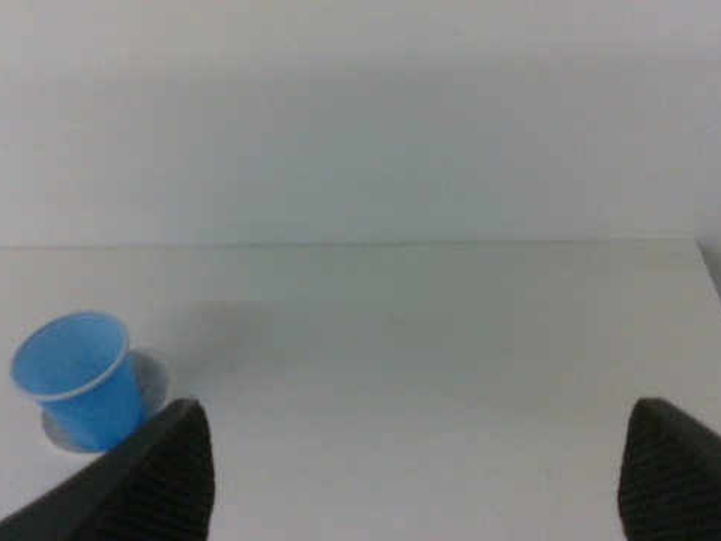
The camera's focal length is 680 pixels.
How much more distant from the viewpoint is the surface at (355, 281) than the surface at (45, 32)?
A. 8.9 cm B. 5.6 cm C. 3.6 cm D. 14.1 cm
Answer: A.
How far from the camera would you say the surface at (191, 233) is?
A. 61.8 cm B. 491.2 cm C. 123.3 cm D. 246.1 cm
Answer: A.
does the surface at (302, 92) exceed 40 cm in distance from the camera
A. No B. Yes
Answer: B.
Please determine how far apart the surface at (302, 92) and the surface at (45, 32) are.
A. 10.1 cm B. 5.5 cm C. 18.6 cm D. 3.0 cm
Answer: C.
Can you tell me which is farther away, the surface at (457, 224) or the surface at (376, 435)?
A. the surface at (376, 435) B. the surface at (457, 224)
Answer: B.
